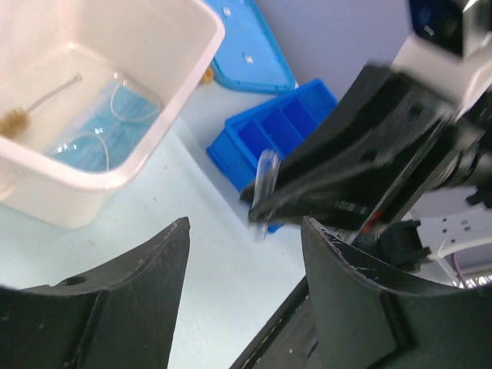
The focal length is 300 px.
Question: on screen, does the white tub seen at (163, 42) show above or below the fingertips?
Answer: The white tub seen at (163, 42) appears above the fingertips in the picture.

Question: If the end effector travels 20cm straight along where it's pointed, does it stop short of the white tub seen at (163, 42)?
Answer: Yes.

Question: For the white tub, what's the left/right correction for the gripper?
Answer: I'd say 12.7cm left.

